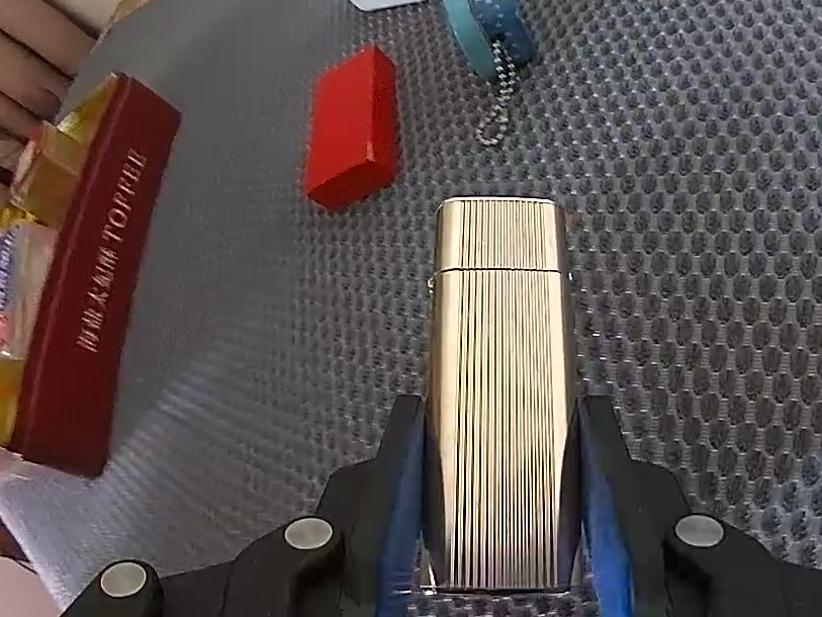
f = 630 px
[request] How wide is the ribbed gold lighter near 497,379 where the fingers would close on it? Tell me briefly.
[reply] In reality, the ribbed gold lighter near 497,379 is 3 centimetres wide.
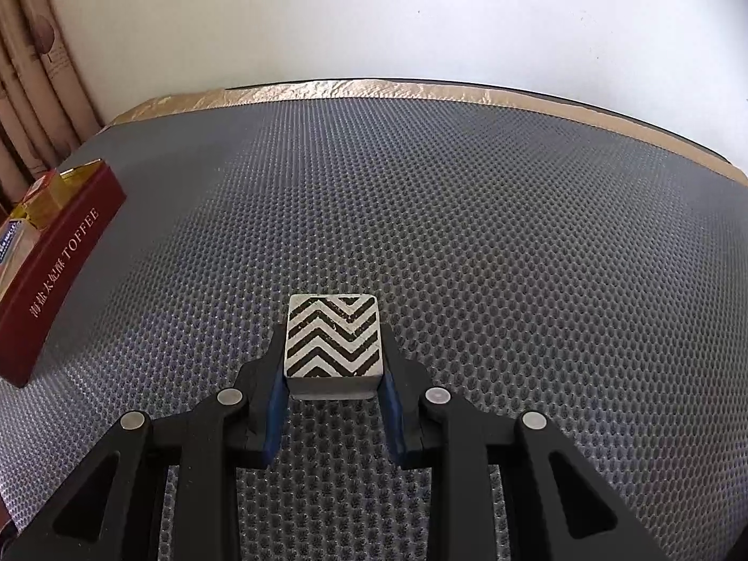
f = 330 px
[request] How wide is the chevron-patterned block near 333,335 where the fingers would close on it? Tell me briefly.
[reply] In reality, the chevron-patterned block near 333,335 is 3 centimetres wide.
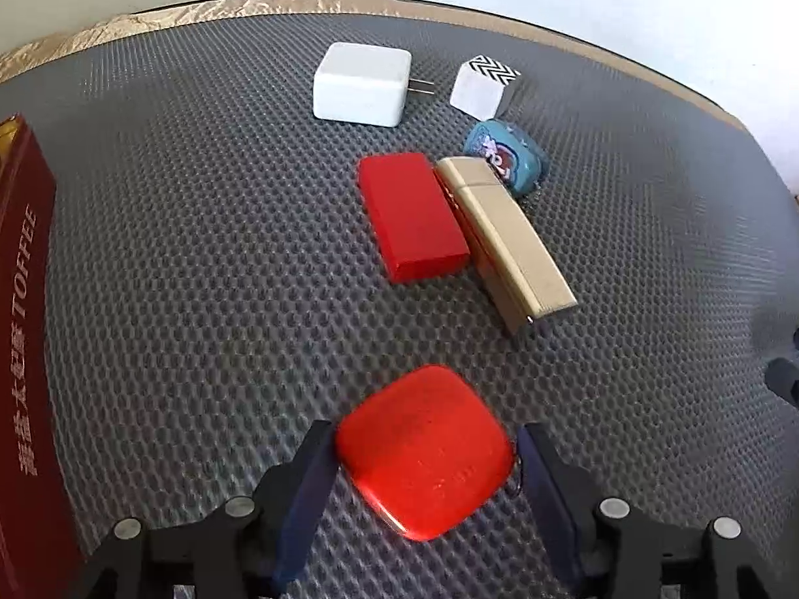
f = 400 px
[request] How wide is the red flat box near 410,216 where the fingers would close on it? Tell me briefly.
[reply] In reality, the red flat box near 410,216 is 4 centimetres wide.
